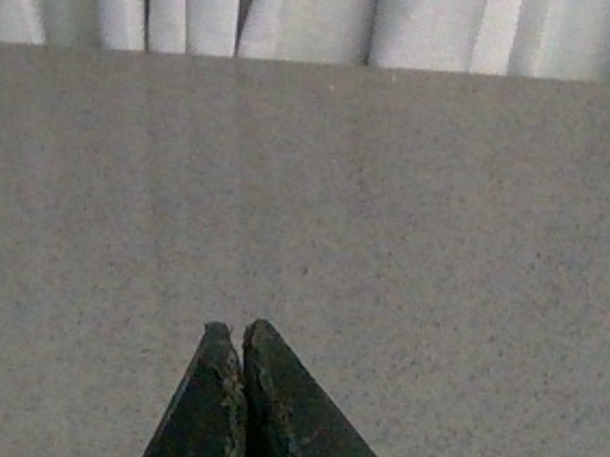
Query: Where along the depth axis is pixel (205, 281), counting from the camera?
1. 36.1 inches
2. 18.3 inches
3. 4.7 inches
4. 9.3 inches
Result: 2
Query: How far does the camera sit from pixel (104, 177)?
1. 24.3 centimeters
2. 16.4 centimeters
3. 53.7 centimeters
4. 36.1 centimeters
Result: 3
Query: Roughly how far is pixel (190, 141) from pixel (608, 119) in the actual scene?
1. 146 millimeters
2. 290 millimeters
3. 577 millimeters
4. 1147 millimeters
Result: 2
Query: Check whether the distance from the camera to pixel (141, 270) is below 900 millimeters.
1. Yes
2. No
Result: 1
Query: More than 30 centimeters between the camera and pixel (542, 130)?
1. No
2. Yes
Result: 2
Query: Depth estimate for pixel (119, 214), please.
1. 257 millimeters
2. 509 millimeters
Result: 2
